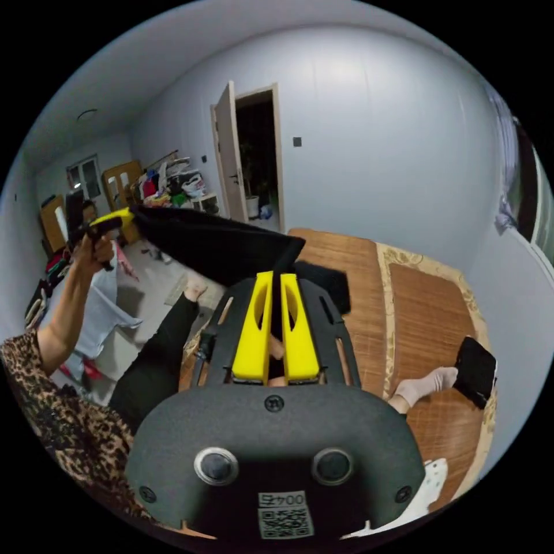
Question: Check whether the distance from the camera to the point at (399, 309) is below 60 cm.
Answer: No

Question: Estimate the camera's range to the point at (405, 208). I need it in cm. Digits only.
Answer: 140

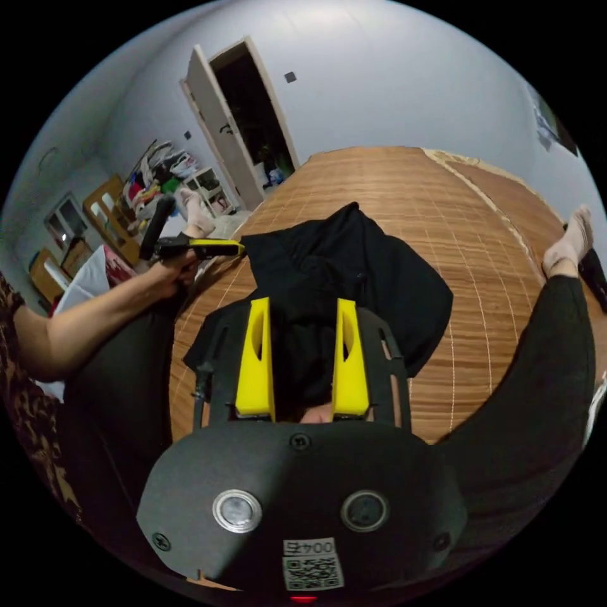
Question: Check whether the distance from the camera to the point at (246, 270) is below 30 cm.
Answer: No

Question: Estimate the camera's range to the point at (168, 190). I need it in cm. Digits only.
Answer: 186

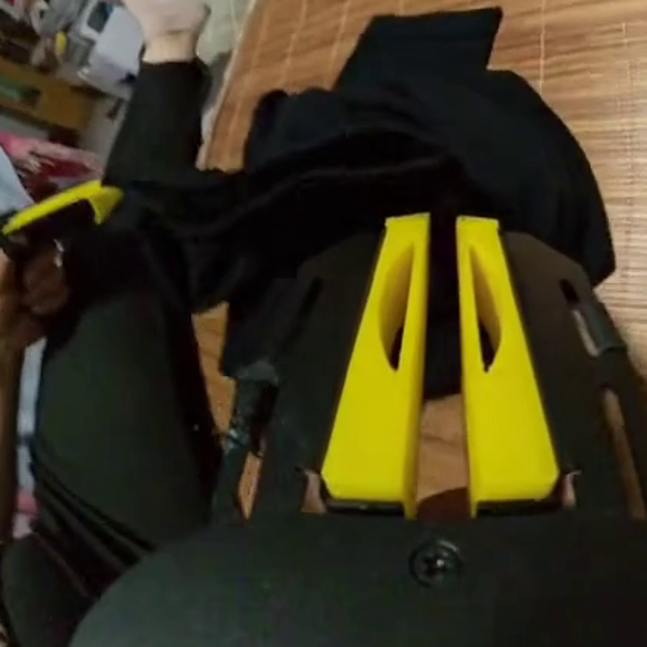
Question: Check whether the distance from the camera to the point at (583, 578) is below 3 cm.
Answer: No

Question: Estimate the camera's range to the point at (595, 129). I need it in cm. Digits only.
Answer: 22

